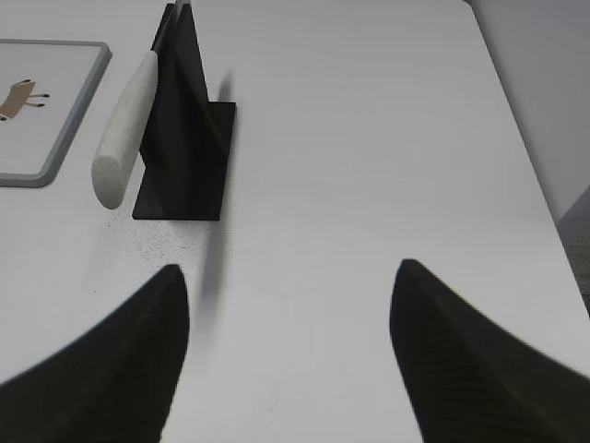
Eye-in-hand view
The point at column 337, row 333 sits 0.350 m from the camera.
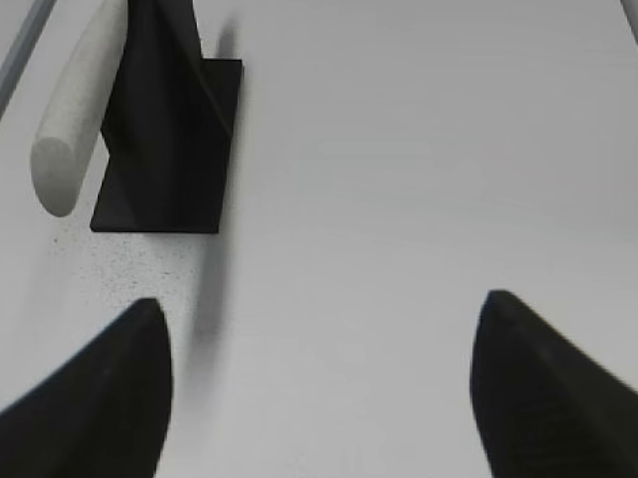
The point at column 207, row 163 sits 0.440 m from the camera.
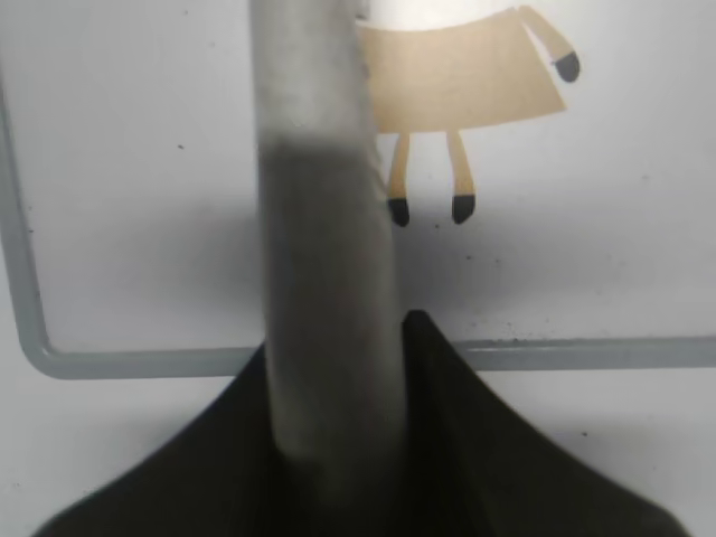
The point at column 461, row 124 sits 0.112 m from the camera.
